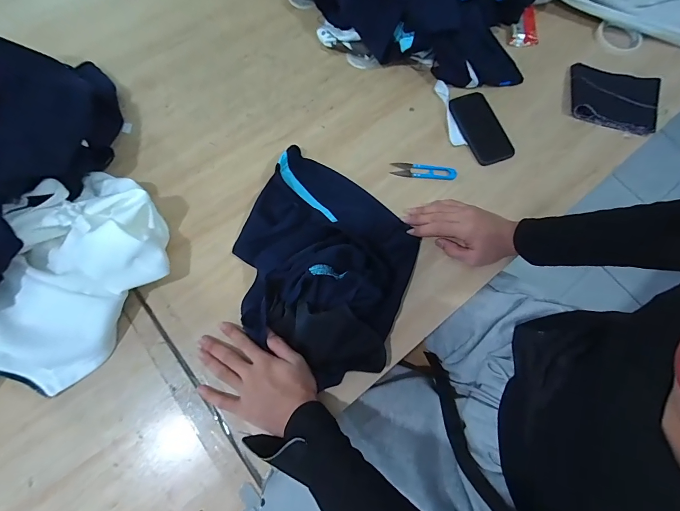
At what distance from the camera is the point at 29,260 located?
50.6 centimetres

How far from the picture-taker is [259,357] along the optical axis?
1.660 ft

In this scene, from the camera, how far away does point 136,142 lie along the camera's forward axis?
64.4cm

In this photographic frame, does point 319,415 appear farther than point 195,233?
No

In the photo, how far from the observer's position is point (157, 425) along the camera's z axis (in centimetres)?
50.2

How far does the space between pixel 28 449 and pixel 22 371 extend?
0.105 meters

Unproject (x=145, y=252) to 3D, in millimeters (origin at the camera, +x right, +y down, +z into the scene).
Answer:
(-276, -4, 499)

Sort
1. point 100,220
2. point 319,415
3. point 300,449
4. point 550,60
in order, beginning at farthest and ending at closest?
point 550,60
point 100,220
point 319,415
point 300,449

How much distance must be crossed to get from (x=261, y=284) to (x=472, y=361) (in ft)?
1.201

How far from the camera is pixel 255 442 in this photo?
18.07 inches

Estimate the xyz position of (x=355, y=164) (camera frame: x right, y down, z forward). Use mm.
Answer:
(29, -167, 639)

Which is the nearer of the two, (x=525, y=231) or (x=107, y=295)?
(x=107, y=295)

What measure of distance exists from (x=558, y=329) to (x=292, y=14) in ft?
2.613

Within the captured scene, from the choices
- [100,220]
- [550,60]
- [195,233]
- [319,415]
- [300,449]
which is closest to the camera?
[300,449]

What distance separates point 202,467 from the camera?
1.599 feet

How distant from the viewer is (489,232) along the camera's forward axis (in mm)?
552

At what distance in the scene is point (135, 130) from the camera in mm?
648

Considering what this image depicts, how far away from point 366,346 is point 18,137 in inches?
20.95

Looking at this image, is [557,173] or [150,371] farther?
[557,173]

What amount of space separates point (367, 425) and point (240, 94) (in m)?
0.639

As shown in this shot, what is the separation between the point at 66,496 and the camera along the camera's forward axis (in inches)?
18.39

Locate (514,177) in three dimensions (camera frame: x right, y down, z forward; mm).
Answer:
(329, -146, 661)

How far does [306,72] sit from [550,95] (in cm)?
50.6
